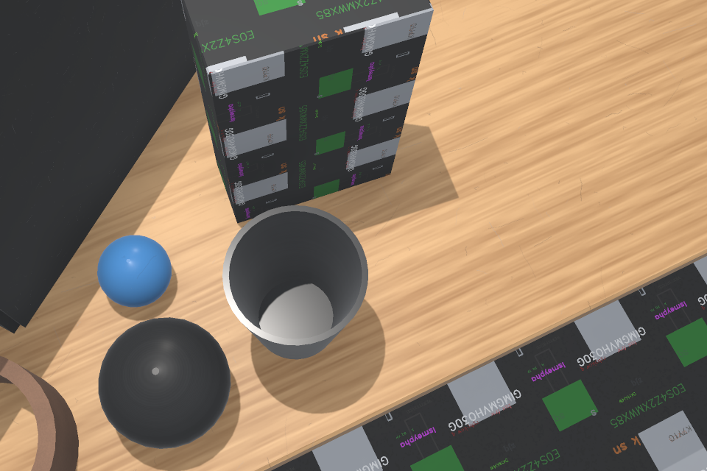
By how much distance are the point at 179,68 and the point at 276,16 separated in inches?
7.02

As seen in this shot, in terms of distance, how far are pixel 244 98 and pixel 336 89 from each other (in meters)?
0.046

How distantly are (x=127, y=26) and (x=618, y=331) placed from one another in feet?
3.029

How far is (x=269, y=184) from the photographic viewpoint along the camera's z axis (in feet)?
1.581

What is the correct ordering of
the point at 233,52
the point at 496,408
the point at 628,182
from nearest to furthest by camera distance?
the point at 233,52 → the point at 628,182 → the point at 496,408

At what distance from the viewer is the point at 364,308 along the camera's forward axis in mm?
511

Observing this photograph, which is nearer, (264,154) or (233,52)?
(233,52)

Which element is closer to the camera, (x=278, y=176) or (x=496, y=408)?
(x=278, y=176)

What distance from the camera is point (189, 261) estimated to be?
0.513 meters

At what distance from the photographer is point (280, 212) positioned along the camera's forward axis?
1.405ft

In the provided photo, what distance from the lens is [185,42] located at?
0.512 m

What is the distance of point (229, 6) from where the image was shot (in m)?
0.360

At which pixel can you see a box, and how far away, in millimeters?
(304, 92), 394 millimeters

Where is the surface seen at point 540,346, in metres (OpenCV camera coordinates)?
(0.249, 0.149, 1.183)

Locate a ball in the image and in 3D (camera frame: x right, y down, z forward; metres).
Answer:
[134,271], at (-0.116, 0.019, 0.469)

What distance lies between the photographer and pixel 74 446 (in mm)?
469

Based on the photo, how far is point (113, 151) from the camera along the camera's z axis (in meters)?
0.492

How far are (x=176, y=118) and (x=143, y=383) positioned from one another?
184 mm

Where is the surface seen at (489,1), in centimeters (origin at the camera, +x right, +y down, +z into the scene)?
(8.9, -15.3, 58.0)
